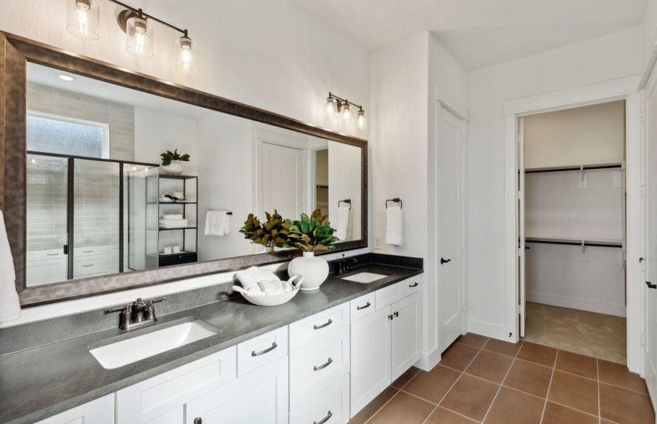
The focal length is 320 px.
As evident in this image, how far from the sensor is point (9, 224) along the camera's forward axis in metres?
1.21

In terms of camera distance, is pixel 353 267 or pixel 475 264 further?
pixel 475 264

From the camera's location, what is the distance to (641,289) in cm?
264

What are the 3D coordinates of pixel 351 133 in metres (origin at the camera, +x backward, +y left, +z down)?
(-2.97, -0.21, -0.72)

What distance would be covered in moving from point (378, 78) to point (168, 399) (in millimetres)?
2968

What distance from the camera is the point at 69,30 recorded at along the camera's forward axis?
1330 millimetres

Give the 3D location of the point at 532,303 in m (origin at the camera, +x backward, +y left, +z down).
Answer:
(-4.57, -2.91, 1.30)

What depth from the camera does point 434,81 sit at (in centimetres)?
290

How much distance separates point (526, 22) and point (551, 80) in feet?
2.51

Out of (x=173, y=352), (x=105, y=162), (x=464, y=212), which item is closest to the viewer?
(x=173, y=352)

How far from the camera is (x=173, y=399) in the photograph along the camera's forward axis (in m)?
1.17

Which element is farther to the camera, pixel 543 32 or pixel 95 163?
pixel 543 32

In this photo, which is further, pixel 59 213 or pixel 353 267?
pixel 353 267

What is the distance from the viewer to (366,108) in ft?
10.3

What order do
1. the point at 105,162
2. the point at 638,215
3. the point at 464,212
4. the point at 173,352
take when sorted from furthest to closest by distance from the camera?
the point at 464,212
the point at 638,215
the point at 105,162
the point at 173,352

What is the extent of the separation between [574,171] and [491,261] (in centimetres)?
199

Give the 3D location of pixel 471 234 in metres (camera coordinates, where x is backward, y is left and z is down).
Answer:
(-3.59, -1.60, 0.26)

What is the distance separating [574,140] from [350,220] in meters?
3.46

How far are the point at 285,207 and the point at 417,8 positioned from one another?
1824mm

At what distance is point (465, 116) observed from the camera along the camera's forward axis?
139 inches

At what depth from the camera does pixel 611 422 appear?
2081 millimetres

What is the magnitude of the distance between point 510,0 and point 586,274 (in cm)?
362

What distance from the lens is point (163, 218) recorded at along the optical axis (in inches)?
67.4
